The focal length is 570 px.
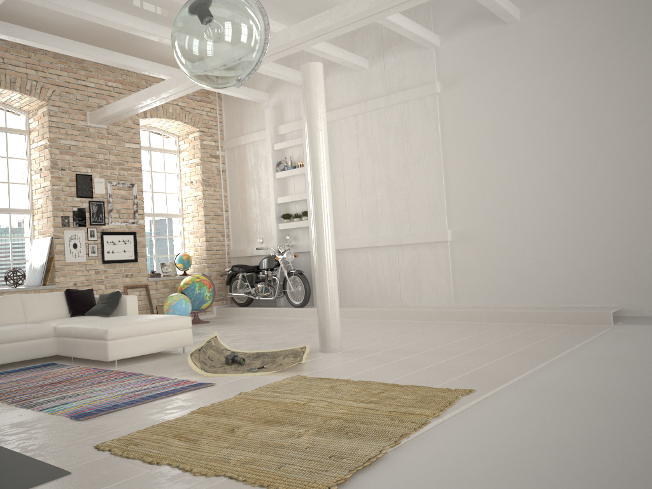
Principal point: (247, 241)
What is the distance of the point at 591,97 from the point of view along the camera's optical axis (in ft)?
23.7

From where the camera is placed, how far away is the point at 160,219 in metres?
11.3

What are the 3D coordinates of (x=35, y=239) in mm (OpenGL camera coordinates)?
(-3472, 41, -9278)

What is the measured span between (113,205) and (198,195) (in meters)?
2.10

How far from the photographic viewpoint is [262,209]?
36.4 ft

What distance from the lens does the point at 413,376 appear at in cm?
454

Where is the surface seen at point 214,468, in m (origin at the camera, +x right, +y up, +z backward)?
(-0.16, -1.09, -2.72)

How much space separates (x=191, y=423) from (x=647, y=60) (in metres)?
6.94

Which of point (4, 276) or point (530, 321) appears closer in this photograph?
point (530, 321)

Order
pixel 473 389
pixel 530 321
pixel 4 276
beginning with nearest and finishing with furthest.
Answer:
1. pixel 473 389
2. pixel 530 321
3. pixel 4 276

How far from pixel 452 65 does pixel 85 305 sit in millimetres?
6313

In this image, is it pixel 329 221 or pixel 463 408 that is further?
pixel 329 221

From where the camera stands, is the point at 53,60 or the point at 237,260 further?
the point at 237,260

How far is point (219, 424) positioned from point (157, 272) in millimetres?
7799

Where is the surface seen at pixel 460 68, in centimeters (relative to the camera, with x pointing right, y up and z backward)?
(313, 256, -838)

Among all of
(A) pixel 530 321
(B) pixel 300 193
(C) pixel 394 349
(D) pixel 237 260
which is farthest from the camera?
(D) pixel 237 260

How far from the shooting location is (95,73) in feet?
31.6

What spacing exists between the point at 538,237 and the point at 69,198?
22.9 feet

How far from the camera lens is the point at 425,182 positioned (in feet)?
28.7

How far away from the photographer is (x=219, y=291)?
11349mm

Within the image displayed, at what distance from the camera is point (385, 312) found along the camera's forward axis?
862cm

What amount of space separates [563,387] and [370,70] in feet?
21.8

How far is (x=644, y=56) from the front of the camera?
6838 mm
